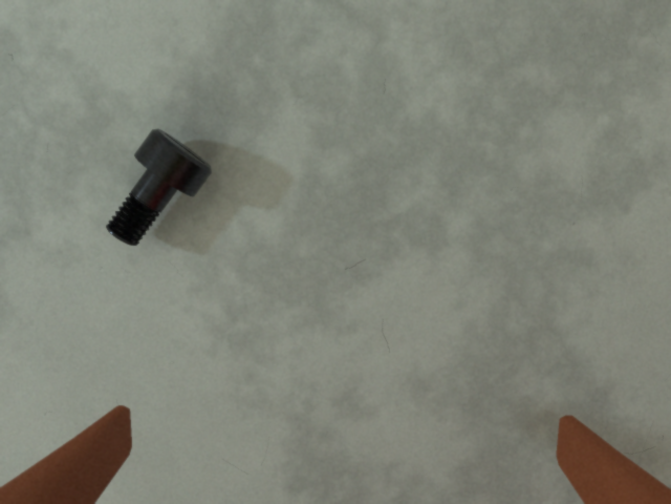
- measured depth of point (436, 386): 19 centimeters
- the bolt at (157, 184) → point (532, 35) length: 14 centimeters
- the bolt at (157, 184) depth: 16 centimeters
